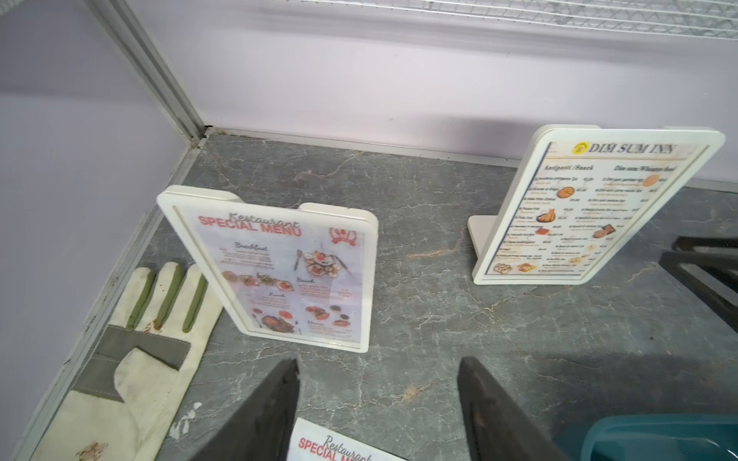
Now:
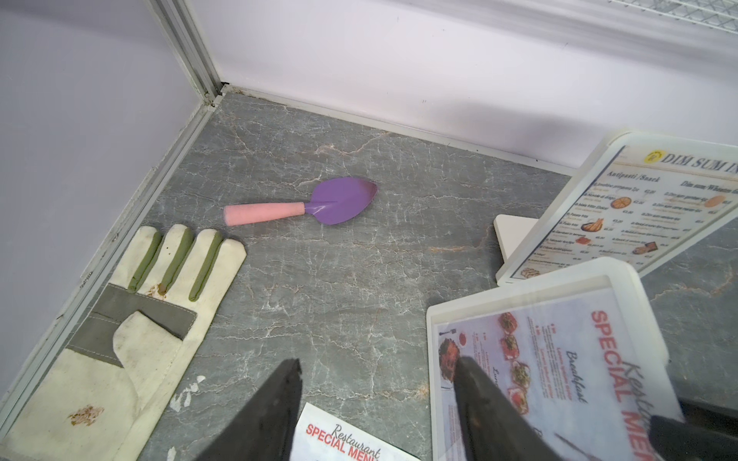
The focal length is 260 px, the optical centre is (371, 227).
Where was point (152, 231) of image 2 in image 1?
[146, 271]
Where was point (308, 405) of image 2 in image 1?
[299, 419]
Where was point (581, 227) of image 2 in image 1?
[536, 219]
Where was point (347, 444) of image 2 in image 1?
[339, 453]
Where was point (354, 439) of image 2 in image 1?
[345, 448]
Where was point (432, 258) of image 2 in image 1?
[410, 265]
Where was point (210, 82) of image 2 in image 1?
[194, 127]
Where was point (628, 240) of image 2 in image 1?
[584, 225]
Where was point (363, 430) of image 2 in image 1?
[354, 438]
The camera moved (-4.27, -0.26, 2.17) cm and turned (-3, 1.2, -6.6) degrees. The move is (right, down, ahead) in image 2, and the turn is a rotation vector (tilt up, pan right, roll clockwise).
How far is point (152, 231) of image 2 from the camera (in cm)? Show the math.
Same point in image 1: (146, 271)
Lens distortion: small
Without the rotation = (146, 271) rotated by (3, -1.2, 6.6) degrees = (135, 231)
Shift in x = 135 - 152 = -17 px
Pixels from centre = 135 - 371 = -236 px
Depth = (focal length · move right - pixels from centre · move ahead) / shift = (260 · (-4.27) - (-236) · 2.17) / (-17) = (-1110.2 - (-512.12)) / (-17) = -598.08 / (-17) = 35.2 cm
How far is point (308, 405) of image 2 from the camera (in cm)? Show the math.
Same point in image 1: (299, 419)
Lens distortion: small, but non-square pixels can throw off triangulation
Depth by eye ≈ 29.1 cm
